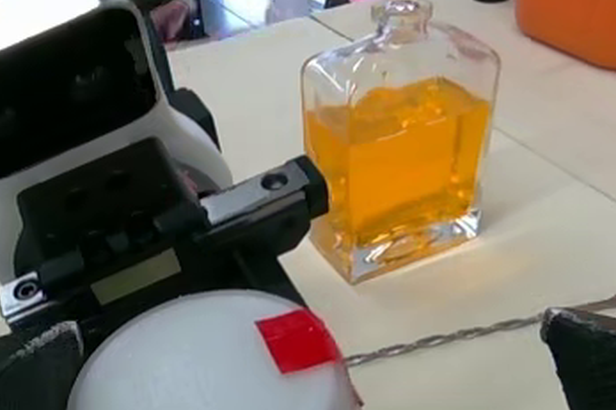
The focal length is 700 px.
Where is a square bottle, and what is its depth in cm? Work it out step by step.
Pixel: (402, 162)
Opposite edges: (304, 139), (489, 139)
Apparent span = 489 − 304 = 185 px
Physical span ≈ 9.9 cm
Distance = focal length × physical span ÷ apparent span = 700 × 9.9 ÷ 185 = 37.5 cm
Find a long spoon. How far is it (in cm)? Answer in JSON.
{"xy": [513, 325], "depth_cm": 35.7}
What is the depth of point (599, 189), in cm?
43.8
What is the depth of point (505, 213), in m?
0.428
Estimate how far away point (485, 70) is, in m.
0.350
